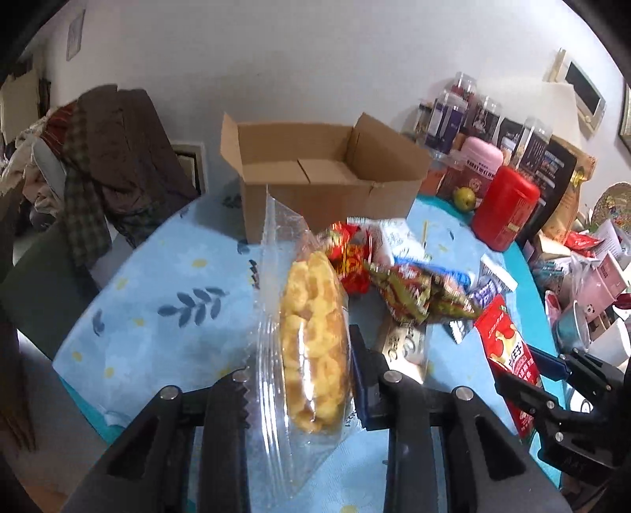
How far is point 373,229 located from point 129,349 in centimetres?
29.1

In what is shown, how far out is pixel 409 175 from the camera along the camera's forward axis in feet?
1.049

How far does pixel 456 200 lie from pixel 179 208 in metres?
0.835

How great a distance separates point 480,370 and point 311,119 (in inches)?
27.89

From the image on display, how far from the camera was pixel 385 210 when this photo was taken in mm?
306

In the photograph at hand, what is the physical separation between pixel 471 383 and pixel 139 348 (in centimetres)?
32.4

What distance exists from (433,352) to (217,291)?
0.743 feet

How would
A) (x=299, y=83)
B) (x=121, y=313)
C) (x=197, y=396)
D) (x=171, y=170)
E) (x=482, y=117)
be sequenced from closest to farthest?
(x=197, y=396), (x=121, y=313), (x=482, y=117), (x=299, y=83), (x=171, y=170)

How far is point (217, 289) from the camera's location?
22.7cm

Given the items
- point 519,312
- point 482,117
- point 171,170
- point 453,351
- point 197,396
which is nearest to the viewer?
point 197,396

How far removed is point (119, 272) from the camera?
0.686 ft

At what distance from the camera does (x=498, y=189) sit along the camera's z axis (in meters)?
0.326

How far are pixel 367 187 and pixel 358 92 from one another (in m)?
0.461

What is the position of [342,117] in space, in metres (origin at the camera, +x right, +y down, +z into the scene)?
(0.078, -0.419, 0.584)

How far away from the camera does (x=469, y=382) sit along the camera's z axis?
19.0 centimetres

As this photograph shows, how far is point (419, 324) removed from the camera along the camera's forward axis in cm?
19.8

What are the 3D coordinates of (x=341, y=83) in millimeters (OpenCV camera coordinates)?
(72, -497, 515)

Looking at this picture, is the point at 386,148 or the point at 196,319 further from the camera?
the point at 386,148

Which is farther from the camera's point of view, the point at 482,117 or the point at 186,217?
the point at 482,117

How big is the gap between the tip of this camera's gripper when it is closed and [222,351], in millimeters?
103

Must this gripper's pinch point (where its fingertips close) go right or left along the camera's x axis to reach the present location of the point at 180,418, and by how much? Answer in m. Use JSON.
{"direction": "left", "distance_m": 0.041}

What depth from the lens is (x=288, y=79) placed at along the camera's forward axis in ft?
1.766

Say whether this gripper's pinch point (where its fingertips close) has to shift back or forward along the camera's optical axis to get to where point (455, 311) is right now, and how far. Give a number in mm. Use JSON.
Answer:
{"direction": "forward", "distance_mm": 38}

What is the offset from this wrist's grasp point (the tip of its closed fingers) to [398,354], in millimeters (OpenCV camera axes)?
(68, 38, 47)

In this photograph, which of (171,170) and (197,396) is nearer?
(197,396)

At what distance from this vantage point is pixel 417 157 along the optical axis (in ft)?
0.988

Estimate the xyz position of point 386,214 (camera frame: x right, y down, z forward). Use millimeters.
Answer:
(98, -70, 315)
